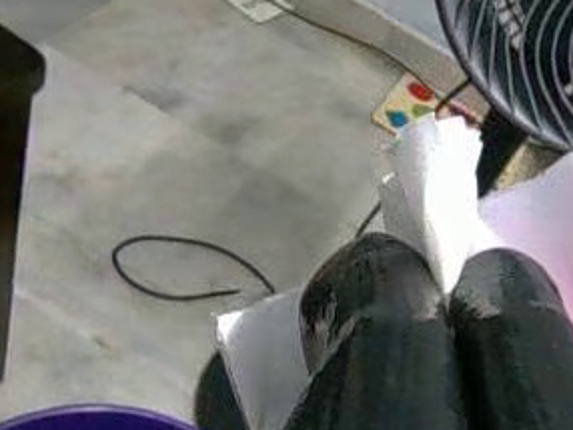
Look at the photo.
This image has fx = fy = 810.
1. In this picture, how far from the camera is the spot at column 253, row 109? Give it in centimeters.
132.6 centimeters
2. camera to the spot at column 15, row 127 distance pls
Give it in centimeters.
63.0 centimeters
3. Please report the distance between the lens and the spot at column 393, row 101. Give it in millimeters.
1467 millimeters
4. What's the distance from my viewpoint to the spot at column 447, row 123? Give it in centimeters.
9.3 centimeters
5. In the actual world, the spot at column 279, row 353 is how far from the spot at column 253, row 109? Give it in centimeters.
122.8 centimeters
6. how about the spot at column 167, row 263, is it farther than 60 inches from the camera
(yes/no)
No
